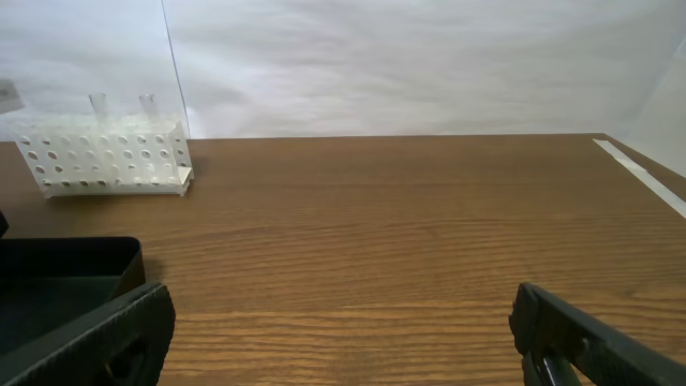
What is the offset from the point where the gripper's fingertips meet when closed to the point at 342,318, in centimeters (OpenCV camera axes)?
(0.1, 7.5, 20.2)

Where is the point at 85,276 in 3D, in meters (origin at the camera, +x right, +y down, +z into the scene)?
(-0.246, 0.077, 0.335)

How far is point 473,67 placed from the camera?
594 mm

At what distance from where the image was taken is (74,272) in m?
0.33

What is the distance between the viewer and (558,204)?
0.46 metres

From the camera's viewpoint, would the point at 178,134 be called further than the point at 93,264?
Yes

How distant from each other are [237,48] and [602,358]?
0.59 meters

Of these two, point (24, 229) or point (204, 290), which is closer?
point (204, 290)

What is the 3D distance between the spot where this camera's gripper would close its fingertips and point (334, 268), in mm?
257

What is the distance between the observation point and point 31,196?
0.46 meters

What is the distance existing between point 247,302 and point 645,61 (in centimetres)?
76.3

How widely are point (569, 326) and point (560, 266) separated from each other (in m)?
0.34

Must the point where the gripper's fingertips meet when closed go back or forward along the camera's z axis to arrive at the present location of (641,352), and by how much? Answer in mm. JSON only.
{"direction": "back", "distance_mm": 36}

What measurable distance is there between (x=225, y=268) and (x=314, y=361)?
0.14 meters

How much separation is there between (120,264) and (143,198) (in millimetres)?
148

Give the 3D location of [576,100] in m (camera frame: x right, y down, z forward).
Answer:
(0.433, -0.177, 0.642)

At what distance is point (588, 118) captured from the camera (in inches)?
26.15

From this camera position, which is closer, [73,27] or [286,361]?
[286,361]

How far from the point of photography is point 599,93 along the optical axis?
63.8cm

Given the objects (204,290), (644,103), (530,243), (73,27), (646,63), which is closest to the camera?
(204,290)

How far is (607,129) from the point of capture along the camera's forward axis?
0.68 metres

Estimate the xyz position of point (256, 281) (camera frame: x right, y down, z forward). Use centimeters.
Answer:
(-8.1, 8.2, 33.7)

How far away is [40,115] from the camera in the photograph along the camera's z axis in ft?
1.89

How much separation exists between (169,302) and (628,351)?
0.11 m

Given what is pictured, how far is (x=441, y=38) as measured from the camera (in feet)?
1.85

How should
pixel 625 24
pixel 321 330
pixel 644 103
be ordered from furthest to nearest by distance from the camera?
1. pixel 644 103
2. pixel 625 24
3. pixel 321 330

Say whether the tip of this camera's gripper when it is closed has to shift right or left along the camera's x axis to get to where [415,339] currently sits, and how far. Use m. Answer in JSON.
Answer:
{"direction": "right", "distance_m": 0.060}
